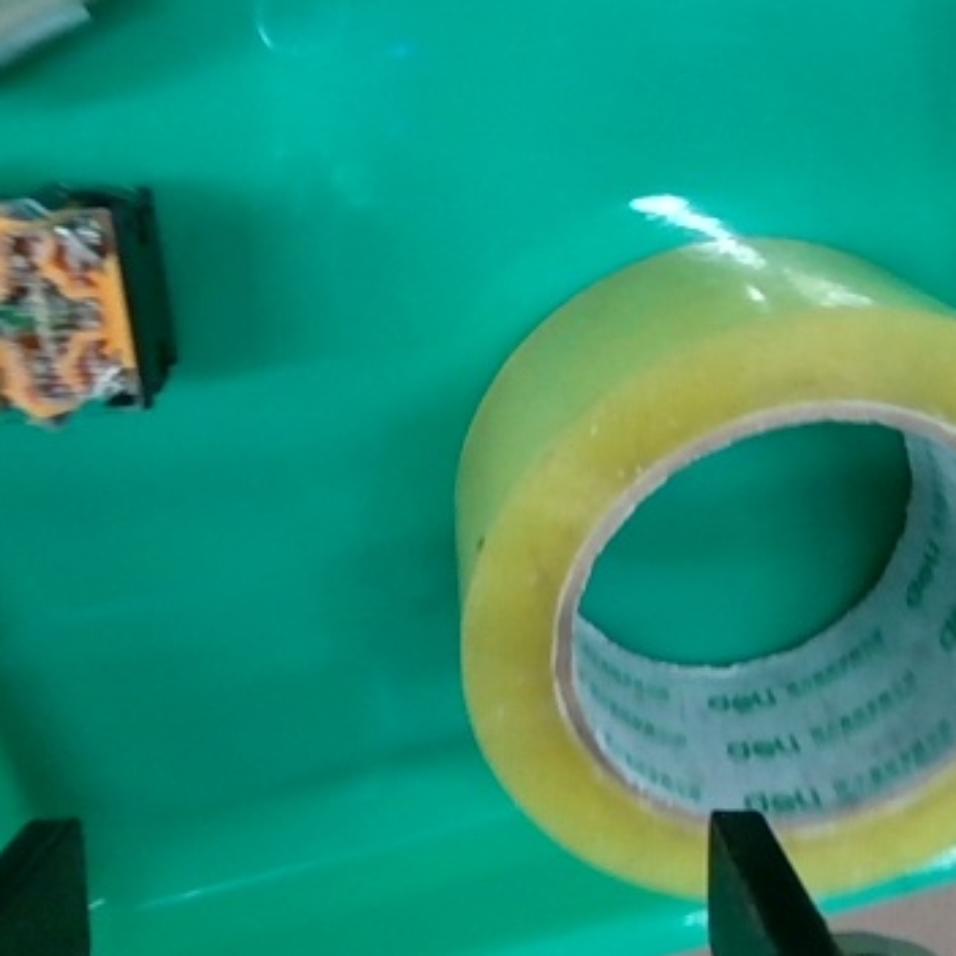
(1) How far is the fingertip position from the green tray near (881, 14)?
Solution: Close to 15.5cm.
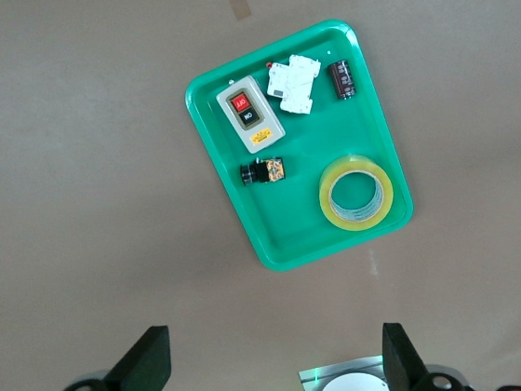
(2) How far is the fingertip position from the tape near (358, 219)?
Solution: Close to 41.4cm.
